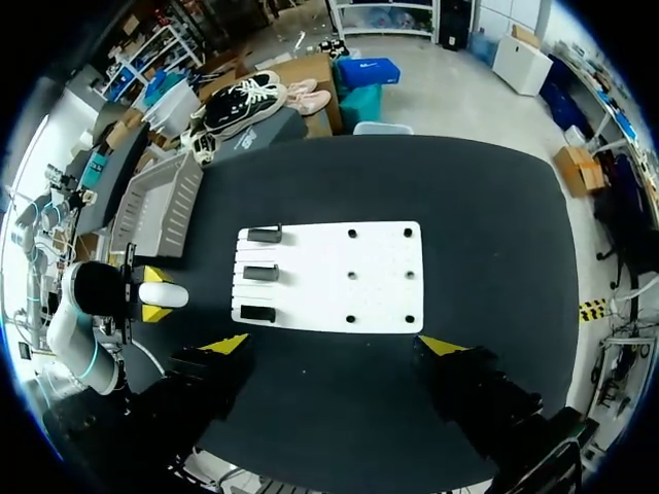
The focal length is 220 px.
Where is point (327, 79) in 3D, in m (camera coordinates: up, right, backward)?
(0.828, -0.029, -0.755)

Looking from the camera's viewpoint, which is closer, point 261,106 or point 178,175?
point 178,175

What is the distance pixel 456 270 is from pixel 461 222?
76 mm

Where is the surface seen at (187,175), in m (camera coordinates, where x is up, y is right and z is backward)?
(0.186, -0.328, -0.381)

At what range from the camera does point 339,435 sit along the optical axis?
263 mm

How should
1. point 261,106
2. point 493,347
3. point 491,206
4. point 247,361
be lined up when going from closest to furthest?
point 247,361
point 493,347
point 491,206
point 261,106

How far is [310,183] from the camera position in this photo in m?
0.36

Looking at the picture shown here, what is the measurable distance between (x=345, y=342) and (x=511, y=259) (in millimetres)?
294

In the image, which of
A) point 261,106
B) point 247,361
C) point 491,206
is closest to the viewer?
point 247,361

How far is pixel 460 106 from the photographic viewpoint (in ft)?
3.88

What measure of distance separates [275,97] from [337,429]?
86.3cm

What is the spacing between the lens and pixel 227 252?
1.200ft

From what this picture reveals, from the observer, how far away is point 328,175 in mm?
356

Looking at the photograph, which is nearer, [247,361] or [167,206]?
[247,361]

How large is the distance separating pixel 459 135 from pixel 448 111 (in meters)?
0.27

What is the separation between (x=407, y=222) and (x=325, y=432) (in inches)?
14.06

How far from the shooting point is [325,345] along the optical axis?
0.30 m

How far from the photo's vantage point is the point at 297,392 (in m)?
0.29

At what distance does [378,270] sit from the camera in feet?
0.98

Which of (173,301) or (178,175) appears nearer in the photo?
(173,301)

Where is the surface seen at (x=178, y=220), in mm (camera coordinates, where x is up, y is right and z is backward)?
(81, -334, -376)

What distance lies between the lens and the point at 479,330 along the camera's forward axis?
25.5cm

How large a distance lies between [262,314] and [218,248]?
0.553 feet
